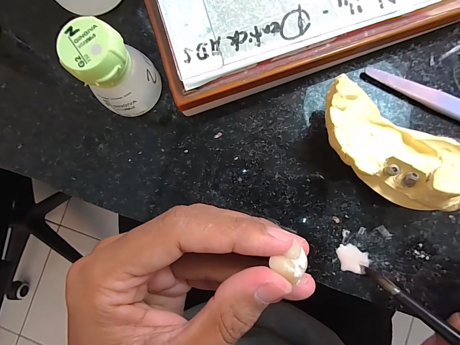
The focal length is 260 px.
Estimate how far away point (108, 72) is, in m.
0.111
